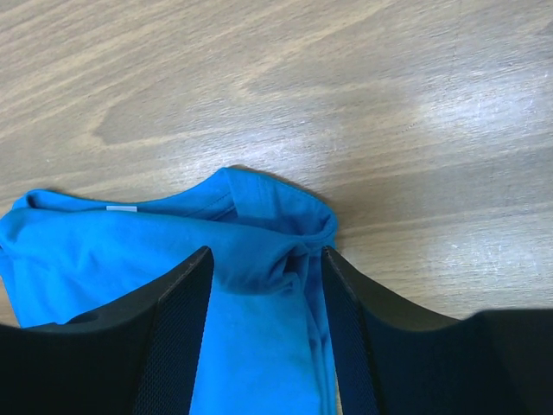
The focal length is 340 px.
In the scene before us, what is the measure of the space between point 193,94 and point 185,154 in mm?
34

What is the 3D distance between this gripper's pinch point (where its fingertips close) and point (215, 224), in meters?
0.04

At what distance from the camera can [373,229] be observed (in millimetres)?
177

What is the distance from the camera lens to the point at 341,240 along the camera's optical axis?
0.18m

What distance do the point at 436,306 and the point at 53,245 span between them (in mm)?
227

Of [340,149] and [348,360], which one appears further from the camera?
[340,149]

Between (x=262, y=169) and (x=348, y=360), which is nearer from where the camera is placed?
(x=348, y=360)

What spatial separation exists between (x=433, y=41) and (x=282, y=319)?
0.15 m

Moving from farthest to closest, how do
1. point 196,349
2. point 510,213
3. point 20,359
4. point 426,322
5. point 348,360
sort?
point 510,213, point 196,349, point 348,360, point 426,322, point 20,359

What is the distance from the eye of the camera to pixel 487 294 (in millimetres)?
167

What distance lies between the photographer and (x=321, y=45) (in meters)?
0.17

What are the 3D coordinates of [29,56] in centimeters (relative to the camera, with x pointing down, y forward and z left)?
(-9.9, 21.8, 16.2)

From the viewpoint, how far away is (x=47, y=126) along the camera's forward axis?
22.5 cm

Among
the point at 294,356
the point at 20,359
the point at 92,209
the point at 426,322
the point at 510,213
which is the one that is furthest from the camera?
the point at 92,209

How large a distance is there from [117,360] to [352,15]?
0.548 feet

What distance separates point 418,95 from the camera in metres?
0.16

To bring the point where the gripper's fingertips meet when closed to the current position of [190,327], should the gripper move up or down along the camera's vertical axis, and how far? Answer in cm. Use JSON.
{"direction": "down", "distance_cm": 1.9}

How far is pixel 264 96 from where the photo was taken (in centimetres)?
17.9

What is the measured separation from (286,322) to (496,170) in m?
0.13

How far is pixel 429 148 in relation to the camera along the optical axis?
6.36 inches

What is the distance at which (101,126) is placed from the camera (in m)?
0.21

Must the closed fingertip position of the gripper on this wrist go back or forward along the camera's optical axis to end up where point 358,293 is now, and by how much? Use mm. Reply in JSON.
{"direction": "back", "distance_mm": 57}

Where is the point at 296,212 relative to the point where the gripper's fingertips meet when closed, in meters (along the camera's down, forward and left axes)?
(-0.018, 0.032, -0.016)

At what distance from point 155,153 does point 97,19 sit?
0.09 metres

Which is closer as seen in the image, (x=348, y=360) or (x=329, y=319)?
(x=348, y=360)

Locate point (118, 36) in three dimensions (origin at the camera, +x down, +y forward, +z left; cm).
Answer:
(-10.1, 19.6, 9.4)

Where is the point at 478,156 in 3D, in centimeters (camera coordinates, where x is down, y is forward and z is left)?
(-2.4, 15.6, -9.3)
